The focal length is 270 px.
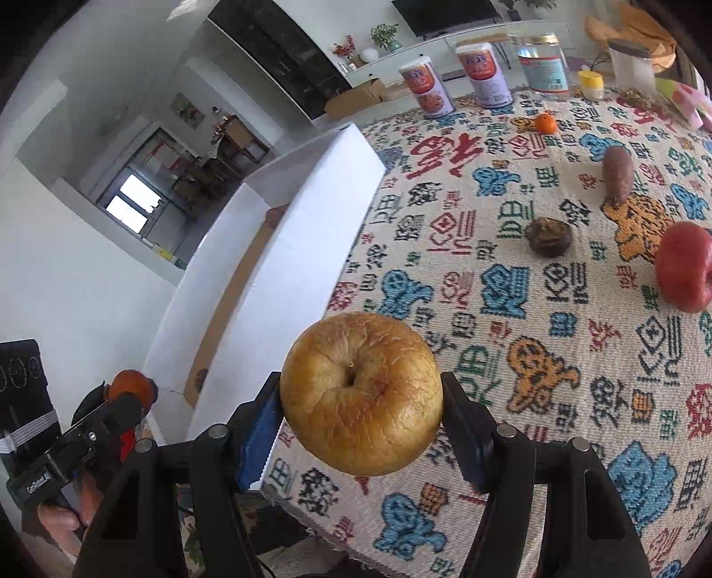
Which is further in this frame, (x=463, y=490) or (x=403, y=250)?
(x=403, y=250)

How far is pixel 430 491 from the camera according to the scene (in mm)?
161

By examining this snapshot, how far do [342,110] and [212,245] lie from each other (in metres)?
2.68

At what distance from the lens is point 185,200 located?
412.7 cm

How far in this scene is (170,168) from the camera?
3.91 m

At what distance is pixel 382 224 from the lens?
334mm

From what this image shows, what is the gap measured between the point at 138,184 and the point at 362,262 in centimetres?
568.0

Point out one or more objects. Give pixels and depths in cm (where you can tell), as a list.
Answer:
- small orange (545, 123): 23.7 cm
- mushroom (549, 234): 17.8 cm
- yellow pear (361, 392): 8.0 cm
- sweet potato (618, 175)
- red apple (683, 272)
- jar (544, 67)

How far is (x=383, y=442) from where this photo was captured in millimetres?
74

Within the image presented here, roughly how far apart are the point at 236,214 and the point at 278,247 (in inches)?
13.15

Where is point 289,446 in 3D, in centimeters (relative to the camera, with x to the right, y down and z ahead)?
(-7.2, 14.5, 24.9)

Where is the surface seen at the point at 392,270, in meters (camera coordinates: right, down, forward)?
(0.034, -0.036, 0.285)

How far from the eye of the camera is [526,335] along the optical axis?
0.18 meters

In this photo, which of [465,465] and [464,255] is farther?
[464,255]

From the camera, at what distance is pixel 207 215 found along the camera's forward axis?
3.76 m

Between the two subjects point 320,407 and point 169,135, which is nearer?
point 320,407

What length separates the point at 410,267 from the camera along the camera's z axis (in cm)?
27.5

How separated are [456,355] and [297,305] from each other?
165 mm
